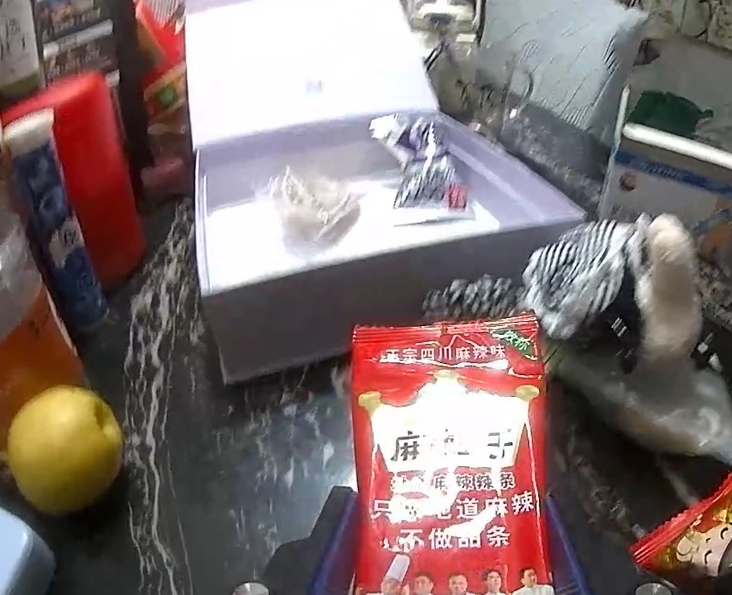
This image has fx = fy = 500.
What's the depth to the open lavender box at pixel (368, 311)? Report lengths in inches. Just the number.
10.3
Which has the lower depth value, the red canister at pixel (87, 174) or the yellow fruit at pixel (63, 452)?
yellow fruit
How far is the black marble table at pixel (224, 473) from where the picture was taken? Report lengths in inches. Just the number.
8.4
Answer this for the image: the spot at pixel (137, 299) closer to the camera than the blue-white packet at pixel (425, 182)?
yes
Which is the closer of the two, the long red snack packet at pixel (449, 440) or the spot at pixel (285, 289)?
long red snack packet at pixel (449, 440)
